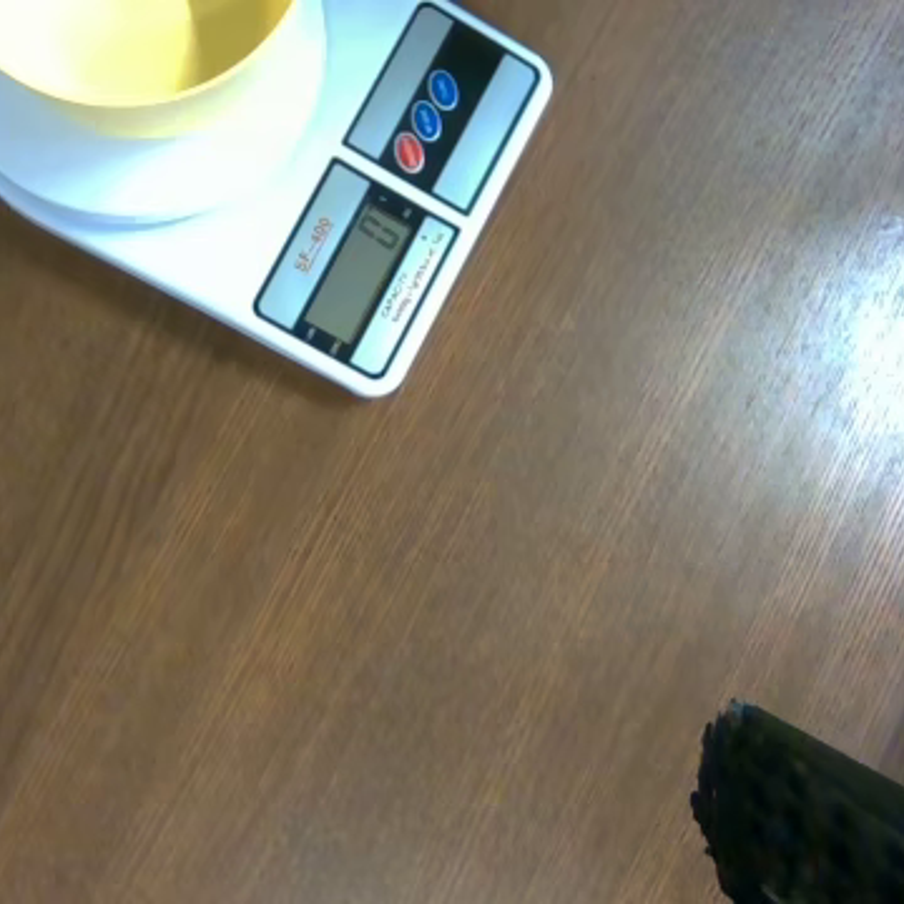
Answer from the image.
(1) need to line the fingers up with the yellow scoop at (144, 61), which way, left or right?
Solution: Left, no doubt.
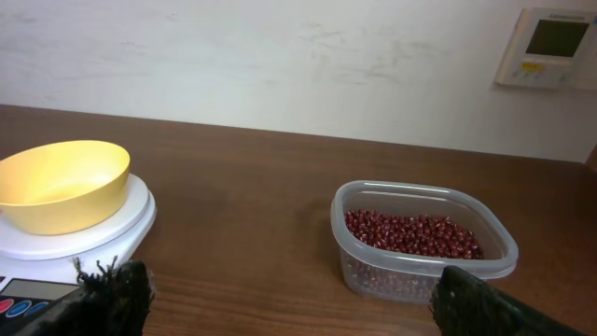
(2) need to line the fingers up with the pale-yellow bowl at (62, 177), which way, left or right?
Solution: Left, no doubt.
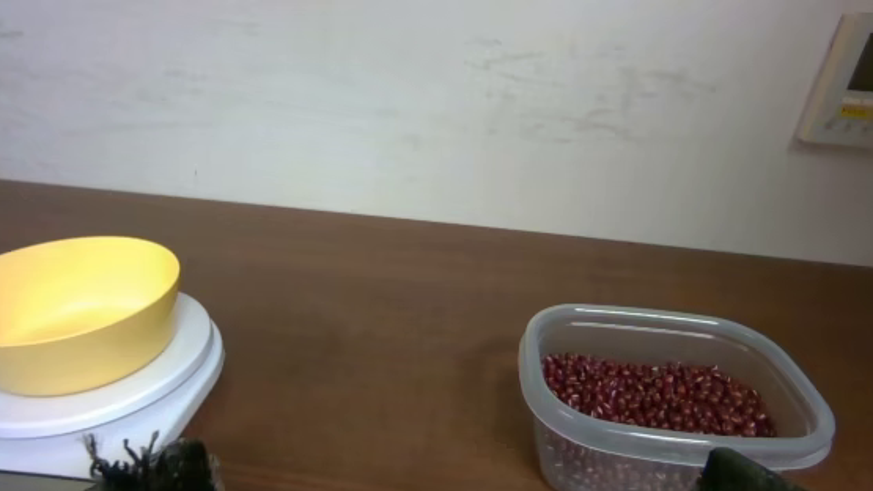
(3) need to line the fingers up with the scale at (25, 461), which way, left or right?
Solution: Left, no doubt.
